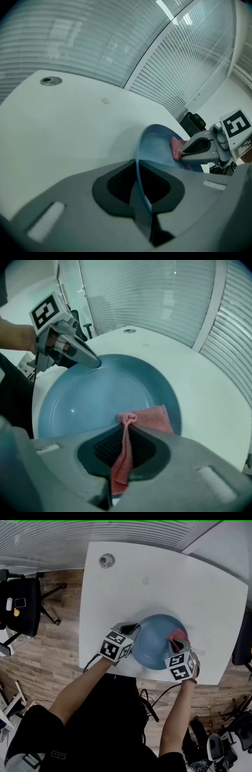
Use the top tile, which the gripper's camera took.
Operator: Checking: how far is the cloth at <176, 147> from my camera right now in millimeters? Just the number.
Robot: 176
Operator: The surface at <165, 119> vs the surface at <156, 127>: is the first one farther from the camera? (Y/N)
Robot: Y
Operator: Compute the norm of the vector from the cloth at <176, 147> to the surface at <156, 127>. In millimeters, please. Just the number.
Robot: 85
Operator: How far back from the lens is the surface at <178, 74> in millimeters? Just the number.
Robot: 408
Operator: Please tell me the depth of the surface at <99, 97> as seen from the camera. In millimeters, please. Just the number.
Robot: 203
